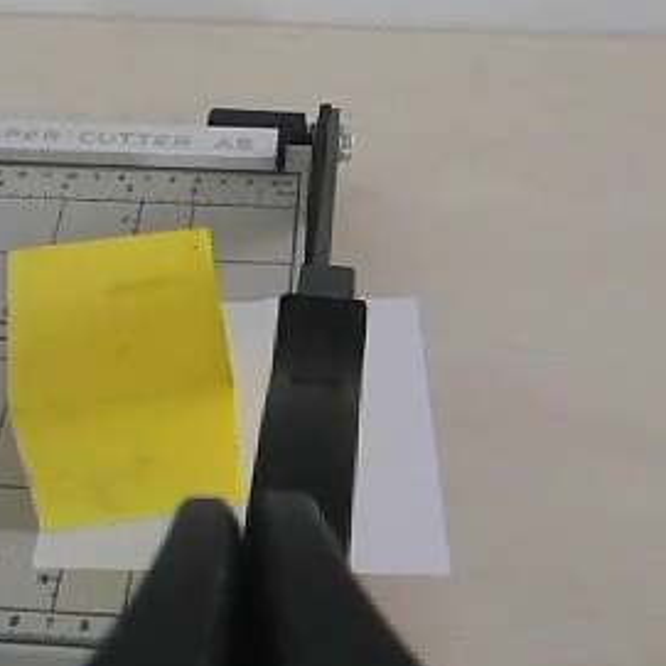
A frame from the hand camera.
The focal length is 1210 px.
The paper at pixel (119, 347) lies at roughly 33.2 centimeters from the camera.
Side to side, the width of the paper at pixel (119, 347) is about 6.0 centimeters.
